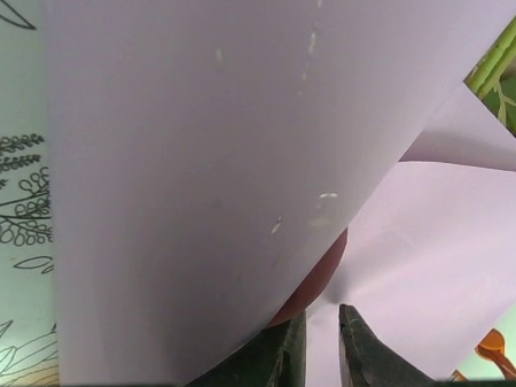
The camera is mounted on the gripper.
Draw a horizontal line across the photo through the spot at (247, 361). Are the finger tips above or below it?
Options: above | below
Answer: above
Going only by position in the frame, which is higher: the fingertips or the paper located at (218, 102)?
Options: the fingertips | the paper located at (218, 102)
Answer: the paper located at (218, 102)
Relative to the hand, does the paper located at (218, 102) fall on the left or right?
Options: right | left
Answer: left
